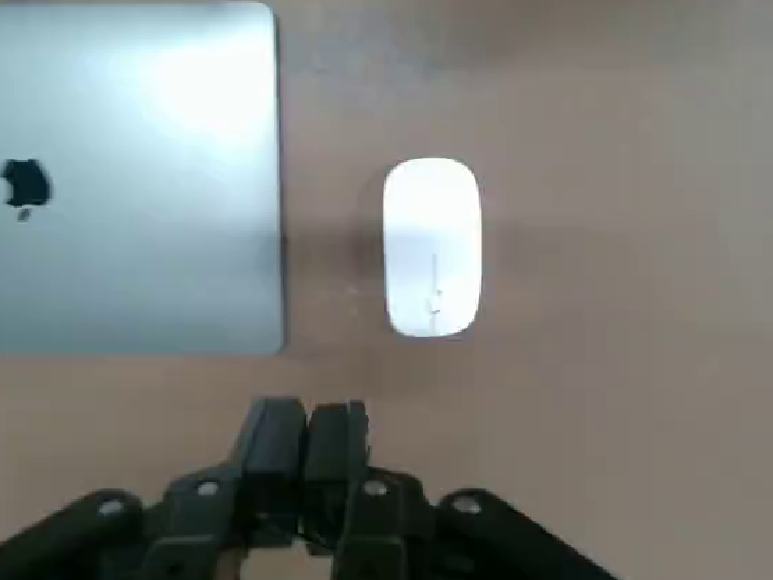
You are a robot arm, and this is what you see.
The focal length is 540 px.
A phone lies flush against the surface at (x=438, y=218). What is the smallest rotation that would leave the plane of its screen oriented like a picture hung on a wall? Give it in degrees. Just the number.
87
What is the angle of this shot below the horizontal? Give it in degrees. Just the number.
75
